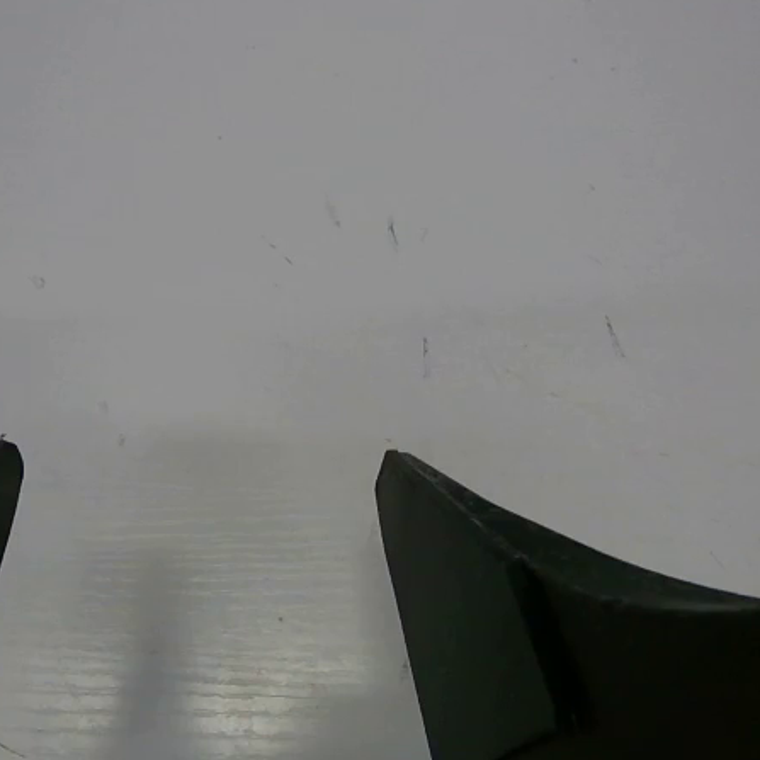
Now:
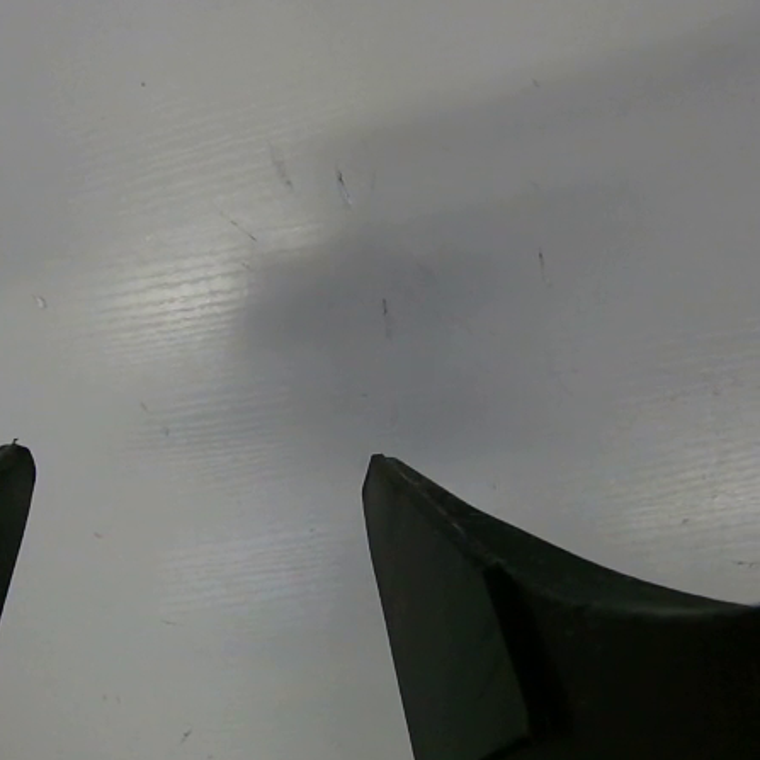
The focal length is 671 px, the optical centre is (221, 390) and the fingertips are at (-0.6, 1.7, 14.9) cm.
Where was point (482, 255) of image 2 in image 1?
[540, 312]
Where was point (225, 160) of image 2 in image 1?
[277, 199]
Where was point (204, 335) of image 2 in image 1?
[212, 349]
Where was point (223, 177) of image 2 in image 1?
[272, 212]
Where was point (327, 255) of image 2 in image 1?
[367, 290]
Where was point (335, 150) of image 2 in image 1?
[388, 205]
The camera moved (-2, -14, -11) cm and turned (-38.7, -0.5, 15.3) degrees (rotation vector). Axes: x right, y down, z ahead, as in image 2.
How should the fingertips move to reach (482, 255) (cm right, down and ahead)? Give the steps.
Same point in image 1: (540, 312)
Lens distortion: small
Corrected for the turn = (540, 312) rotated by (38.7, 0.5, -15.3) degrees = (576, -437)
Disparity in y = -437 - 255 = -692 px
Pixels from centre = -437 - 390 = -827 px
Depth = (focal length × move down - pixels from centre × move ahead) / disparity = (671 × (-14) - (-827) × (-11)) / (-692) = (-9394 - 9097) / (-692) = -18491 / (-692) = 26.7 cm
Right of the camera = (x - centre x) × depth / focal length = (482 - 221) × 26.7 / 671 = 10.4 cm
Down from the camera = (y - centre y) × depth / focal length = (255 - 390) × 26.7 / 671 = -5.4 cm
Offset = (right, down, depth) - fingertips = (10.4, -5.4, 26.7) - (-0.6, 1.7, 14.9) = (11.0, -7.1, 11.8) cm
Between the fingers? no
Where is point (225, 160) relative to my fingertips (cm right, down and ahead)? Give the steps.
Same point in image 1: (277, 199)
Lens distortion: small
Corrected for the turn = (277, 199) rotated by (38.7, 0.5, -15.3) degrees = (145, -565)
Disparity in y = -565 - 160 = -725 px
Pixels from centre = -565 - 390 = -955 px
Depth = (focal length × move down - pixels from centre × move ahead) / disparity = (671 × (-14) - (-955) × (-11)) / (-725) = (-9394 - 10505) / (-725) = -19899 / (-725) = 27.4 cm
Right of the camera = (x - centre x) × depth / focal length = (225 - 221) × 27.4 / 671 = 0.2 cm
Down from the camera = (y - centre y) × depth / focal length = (160 - 390) × 27.4 / 671 = -9.4 cm
Offset = (right, down, depth) - fingertips = (0.2, -9.4, 27.4) - (-0.6, 1.7, 14.9) = (0.8, -11.1, 12.5) cm
Between the fingers? no
